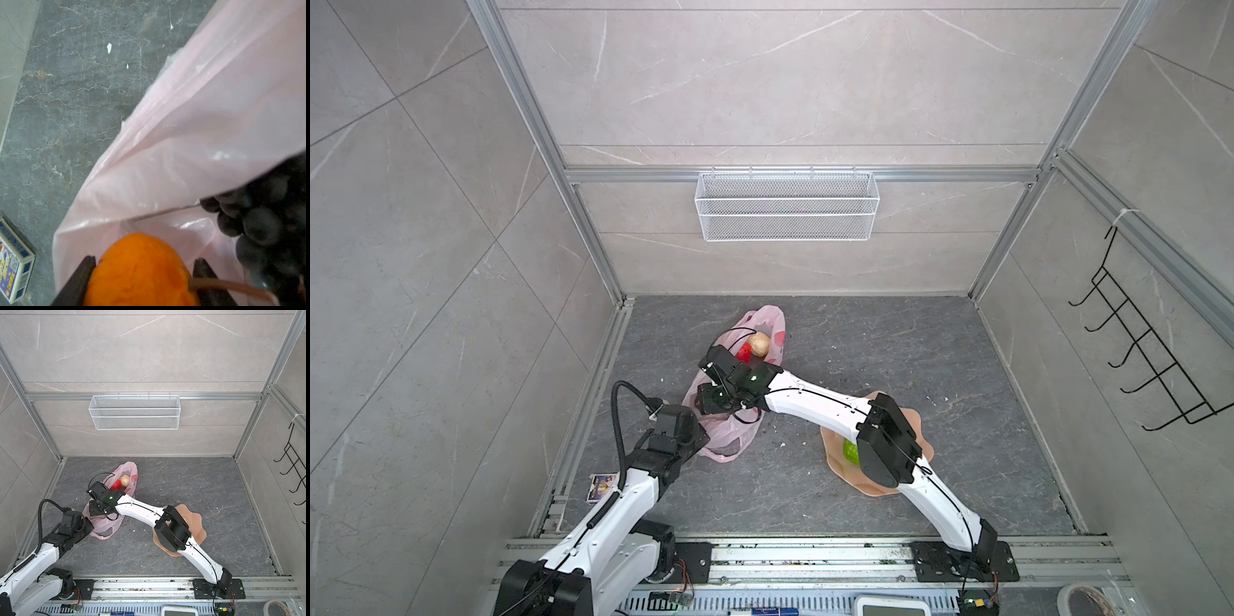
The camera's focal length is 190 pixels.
Where along the depth axis is point <112, 253>, counting from the camera? No need to be exact.

0.08 m

Checking: how far is point <6, 95> from my camera right now? No need to be exact.

0.35 m

Measure point <110, 82> to point <167, 1>, straight line. No need to be exact.

0.09 m

What's the distance from my viewpoint to point <99, 297>? No need to be exact.

0.07 m

Point <167, 1> is how far from the camera? No need to be exact.

0.18 m

